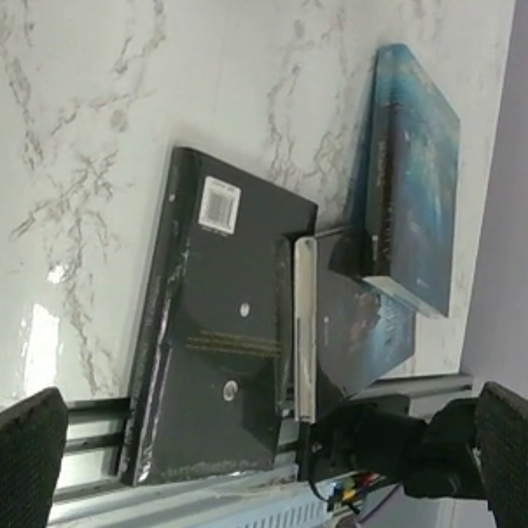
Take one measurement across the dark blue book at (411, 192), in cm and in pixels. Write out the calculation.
Actual span: about 21.9 cm
Edge pixels: (405, 301), (419, 64)
Span in pixels = sqrt((419 - 405)^2 + (301 - 64)^2) = 237 px
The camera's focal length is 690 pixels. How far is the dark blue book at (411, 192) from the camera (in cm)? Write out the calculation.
Depth = focal length * actual span / span in pixels = 690 * 21.9 / 237 = 63.8 cm
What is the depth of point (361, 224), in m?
0.627
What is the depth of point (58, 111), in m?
0.371
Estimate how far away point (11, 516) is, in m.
0.117
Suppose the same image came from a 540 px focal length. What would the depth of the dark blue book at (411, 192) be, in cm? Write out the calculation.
Depth = focal length * actual span / span in pixels = 540 * 21.9 / 237 = 49.9 cm
